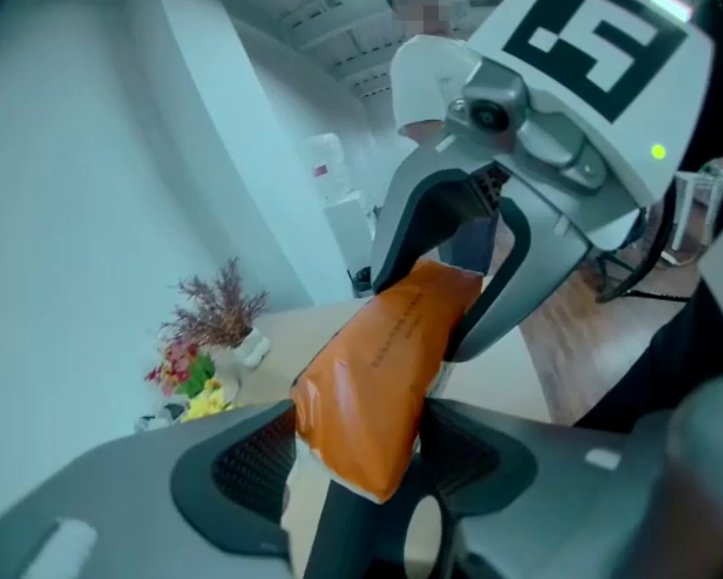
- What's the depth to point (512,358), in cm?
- Roughly 29.6 centimeters.
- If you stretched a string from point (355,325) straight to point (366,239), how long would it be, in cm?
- Roughly 150.9 centimeters.
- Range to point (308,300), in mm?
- Roughly 1068 millimeters.
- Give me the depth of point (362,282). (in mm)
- Roughly 1541 millimeters.
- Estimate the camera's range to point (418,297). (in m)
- Roughly 0.120 meters.
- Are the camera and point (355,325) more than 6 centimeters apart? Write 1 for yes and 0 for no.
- 1
